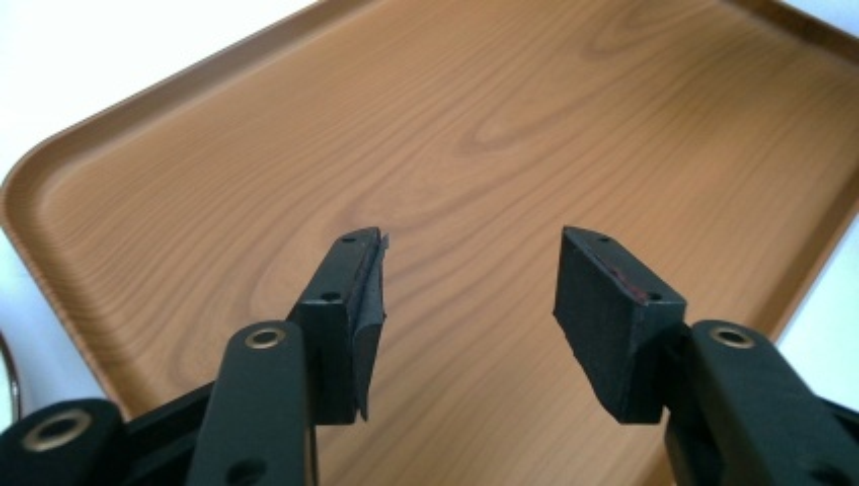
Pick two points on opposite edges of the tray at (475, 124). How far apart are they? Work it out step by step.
Real span ~ 32.8 cm
Opposite edges: (13, 241), (827, 241)
Span in pixels = 827 - 13 = 814 px
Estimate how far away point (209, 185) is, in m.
0.193
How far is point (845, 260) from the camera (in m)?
0.193
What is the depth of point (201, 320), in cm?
16.4
